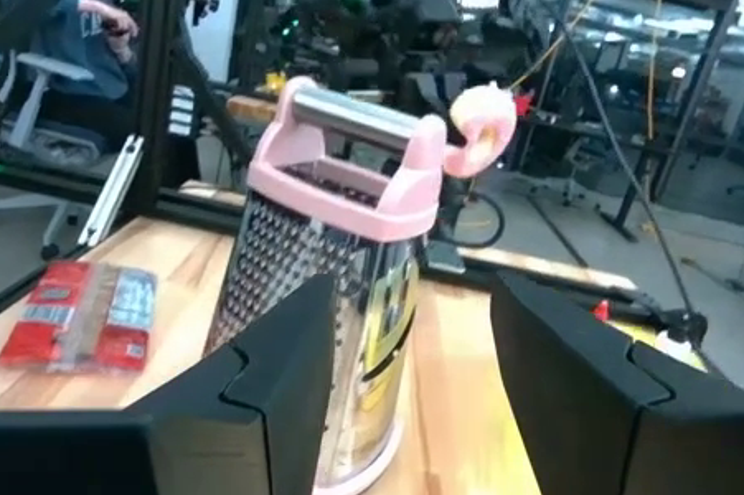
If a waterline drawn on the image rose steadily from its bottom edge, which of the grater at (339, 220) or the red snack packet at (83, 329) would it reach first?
The red snack packet.
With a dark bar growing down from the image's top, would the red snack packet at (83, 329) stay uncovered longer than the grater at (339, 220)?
Yes.
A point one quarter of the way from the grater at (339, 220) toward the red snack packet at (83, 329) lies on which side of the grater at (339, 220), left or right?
Left.
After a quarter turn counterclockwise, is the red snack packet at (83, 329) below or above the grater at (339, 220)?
Below.
